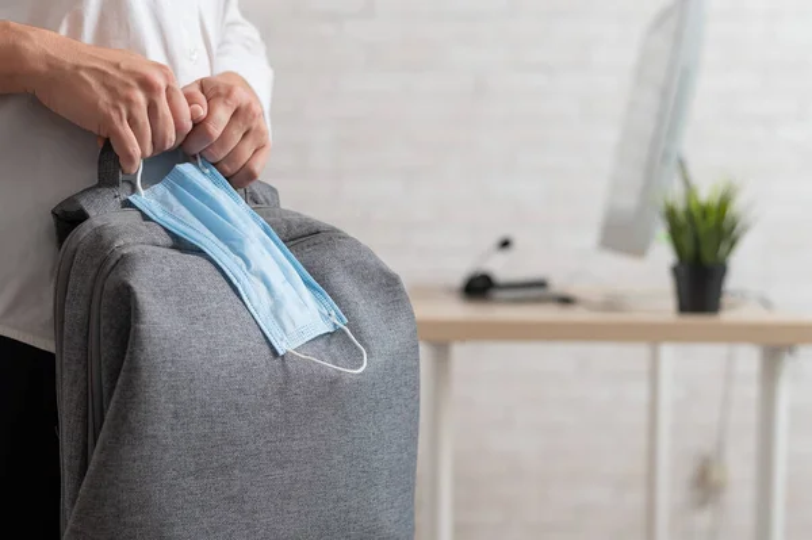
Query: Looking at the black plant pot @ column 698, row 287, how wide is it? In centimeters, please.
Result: approximately 6.9 centimeters
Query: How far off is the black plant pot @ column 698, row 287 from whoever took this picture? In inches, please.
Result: approximately 96.7 inches
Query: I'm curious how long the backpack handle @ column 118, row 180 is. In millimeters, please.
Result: approximately 157 millimeters
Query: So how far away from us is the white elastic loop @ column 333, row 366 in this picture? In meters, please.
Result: approximately 1.441 meters
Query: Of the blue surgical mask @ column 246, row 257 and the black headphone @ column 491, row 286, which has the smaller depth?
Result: the blue surgical mask
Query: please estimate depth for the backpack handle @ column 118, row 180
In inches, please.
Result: approximately 57.2 inches
